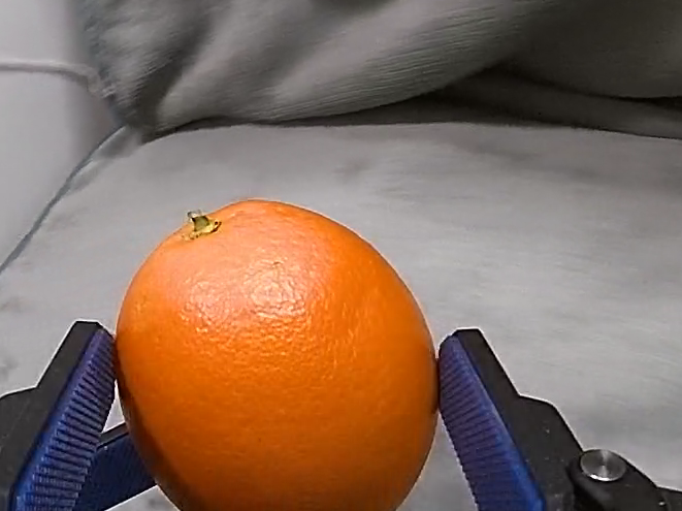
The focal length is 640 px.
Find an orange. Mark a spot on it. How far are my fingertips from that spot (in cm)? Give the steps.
Where the fingertips would meet: at (275, 352), depth ≈ 12.9 cm
Orange: at (272, 346), depth ≈ 10.4 cm
Forward = object depth - fingertip depth = 10.4 - 12.9 = -2.5 cm
Right of the fingertips ≈ -0.1 cm
Down from the fingertips ≈ -0.8 cm
Straight-line distance = √(forward² + right² + down²) = √((-2.5)² + (-0.1)² + (-0.8)²) = 2.6 cm
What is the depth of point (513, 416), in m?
0.087
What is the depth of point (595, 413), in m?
0.165
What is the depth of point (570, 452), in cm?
7.8
